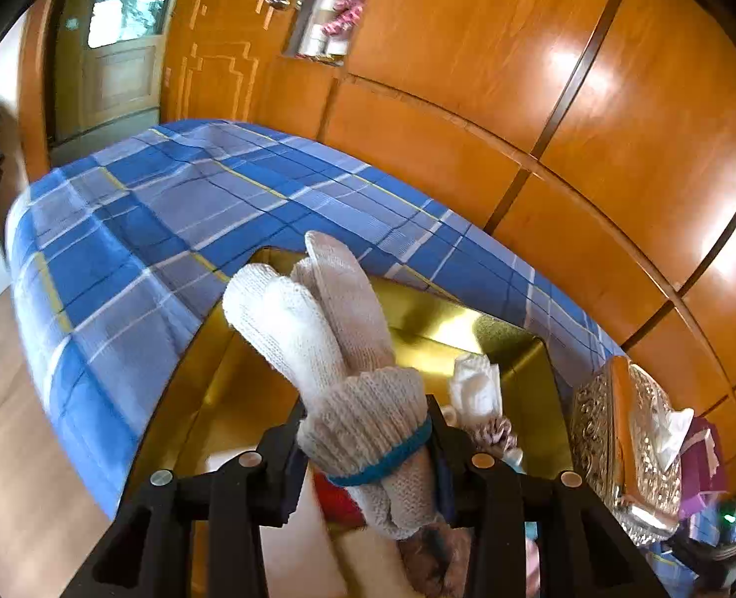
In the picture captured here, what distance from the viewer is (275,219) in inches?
13.67

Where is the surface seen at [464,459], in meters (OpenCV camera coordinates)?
(0.028, 0.045, 0.074)

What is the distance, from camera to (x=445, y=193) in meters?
0.52

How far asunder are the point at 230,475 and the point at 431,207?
19.21 inches

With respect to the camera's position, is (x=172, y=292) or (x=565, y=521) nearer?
(x=565, y=521)

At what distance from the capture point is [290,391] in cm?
21.3

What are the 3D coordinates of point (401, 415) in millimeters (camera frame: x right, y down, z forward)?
(10, 34, 85)

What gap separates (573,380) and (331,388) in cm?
36.3

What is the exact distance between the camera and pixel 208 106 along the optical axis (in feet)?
3.53

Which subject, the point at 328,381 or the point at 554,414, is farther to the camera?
the point at 554,414

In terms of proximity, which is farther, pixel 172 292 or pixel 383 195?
pixel 383 195

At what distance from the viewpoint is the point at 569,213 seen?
415 millimetres

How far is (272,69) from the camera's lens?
1.739 ft

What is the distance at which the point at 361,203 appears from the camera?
0.43 meters

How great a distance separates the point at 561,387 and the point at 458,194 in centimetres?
36.3

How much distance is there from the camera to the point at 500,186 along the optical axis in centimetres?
46.0

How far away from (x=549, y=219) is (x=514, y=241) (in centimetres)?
8.0

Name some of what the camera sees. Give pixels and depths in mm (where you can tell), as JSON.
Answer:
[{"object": "embossed silver tissue box", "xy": [625, 446]}, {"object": "gold box", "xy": [427, 332], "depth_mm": 279}, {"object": "blue plaid cloth", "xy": [169, 223], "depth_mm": 289}, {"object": "teal band", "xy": [387, 459]}]
